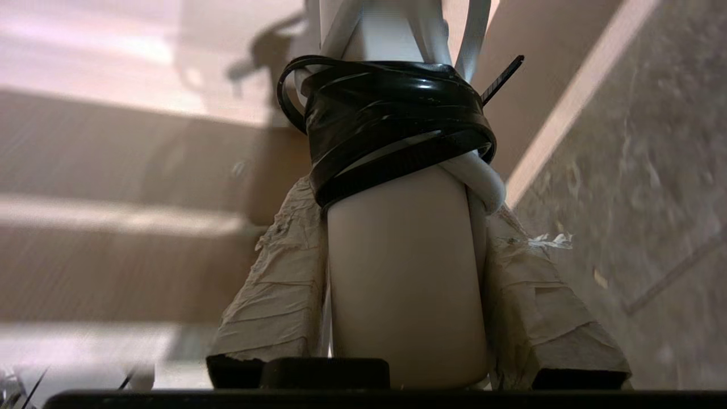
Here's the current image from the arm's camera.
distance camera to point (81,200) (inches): 10
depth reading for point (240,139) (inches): 12
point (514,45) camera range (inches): 10
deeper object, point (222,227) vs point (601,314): point (601,314)
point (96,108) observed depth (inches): 11
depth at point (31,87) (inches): 11
